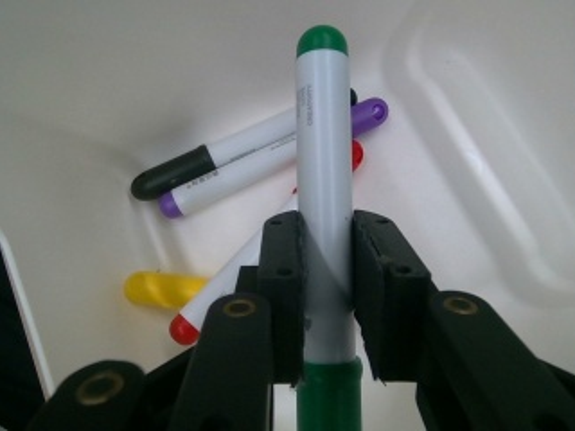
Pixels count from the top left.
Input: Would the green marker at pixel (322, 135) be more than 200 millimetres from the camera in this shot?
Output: no
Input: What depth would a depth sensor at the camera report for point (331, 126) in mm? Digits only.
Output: 101
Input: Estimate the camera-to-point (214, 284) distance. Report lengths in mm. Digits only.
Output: 186
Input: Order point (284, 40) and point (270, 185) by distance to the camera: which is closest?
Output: point (284, 40)
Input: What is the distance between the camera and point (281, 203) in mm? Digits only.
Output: 210
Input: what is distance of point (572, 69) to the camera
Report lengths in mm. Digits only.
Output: 177
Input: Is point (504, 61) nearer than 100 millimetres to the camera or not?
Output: no
